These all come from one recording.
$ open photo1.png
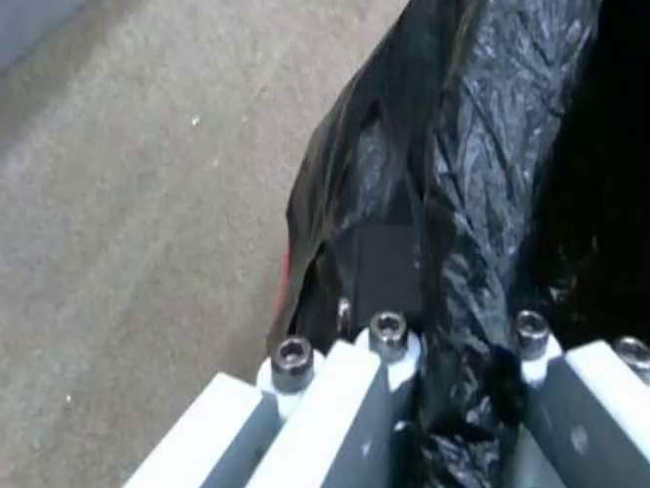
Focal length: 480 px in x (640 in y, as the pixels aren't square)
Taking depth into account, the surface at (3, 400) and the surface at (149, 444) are 10.7 cm apart.
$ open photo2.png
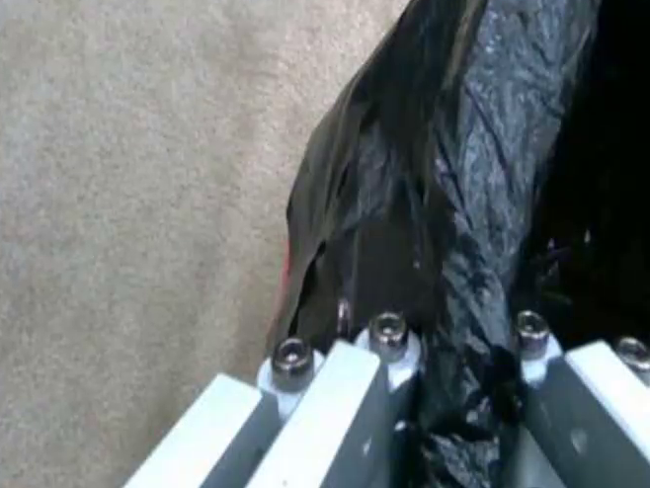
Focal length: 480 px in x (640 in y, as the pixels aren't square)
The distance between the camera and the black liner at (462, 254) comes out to 9.2 cm.
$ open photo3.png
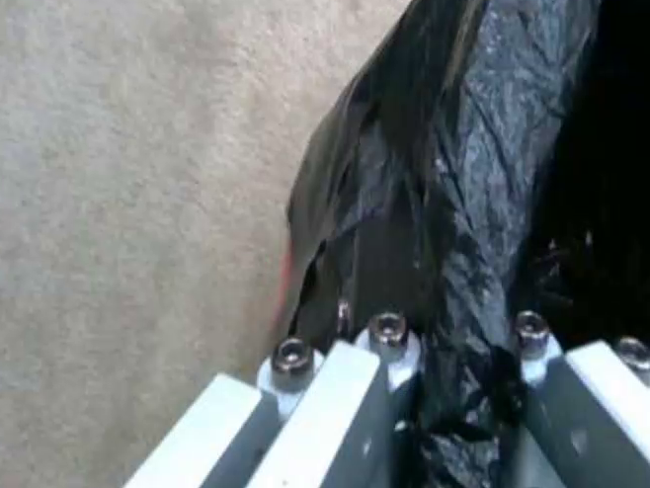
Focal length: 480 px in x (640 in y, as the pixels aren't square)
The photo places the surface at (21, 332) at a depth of 33.1 cm.
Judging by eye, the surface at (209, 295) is 37.1 cm from the camera.
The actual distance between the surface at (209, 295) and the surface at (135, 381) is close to 6.5 cm.
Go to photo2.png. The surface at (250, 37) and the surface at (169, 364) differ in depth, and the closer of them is the surface at (169, 364).
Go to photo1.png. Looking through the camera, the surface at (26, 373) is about 40.8 cm away.
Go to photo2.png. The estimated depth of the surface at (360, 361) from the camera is 8.6 cm.
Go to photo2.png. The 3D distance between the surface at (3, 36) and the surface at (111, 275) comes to 16.7 cm.
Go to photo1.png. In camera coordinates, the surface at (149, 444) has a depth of 41.5 cm.
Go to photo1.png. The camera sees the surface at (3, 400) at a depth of 39.9 cm.
